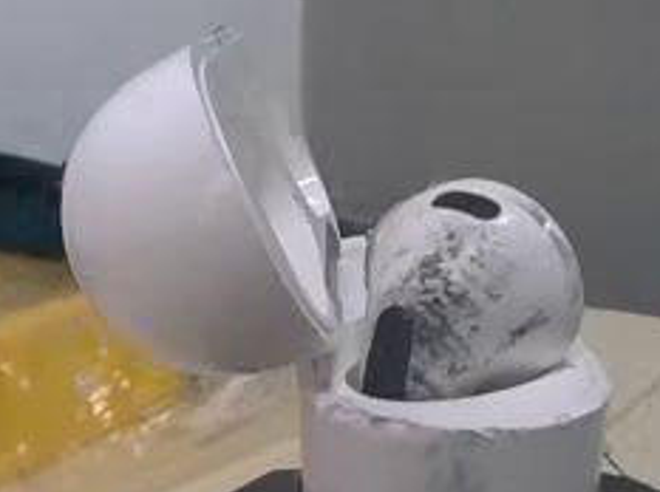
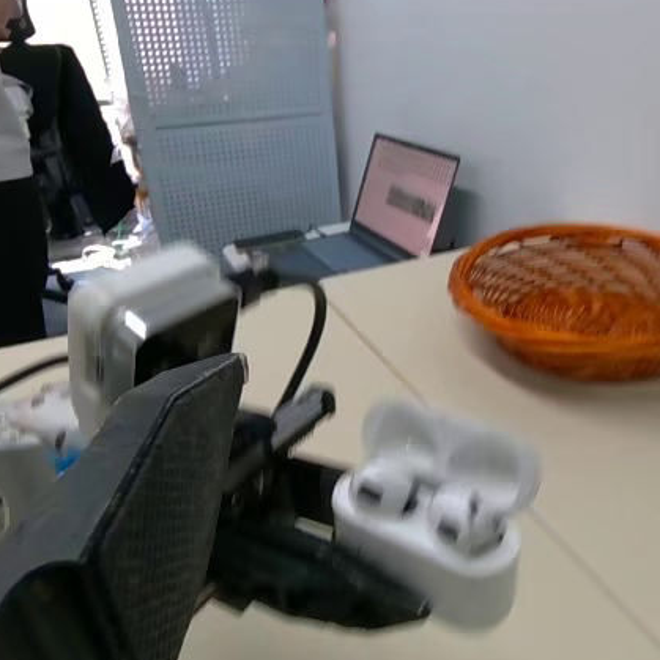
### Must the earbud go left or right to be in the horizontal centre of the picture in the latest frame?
Left.

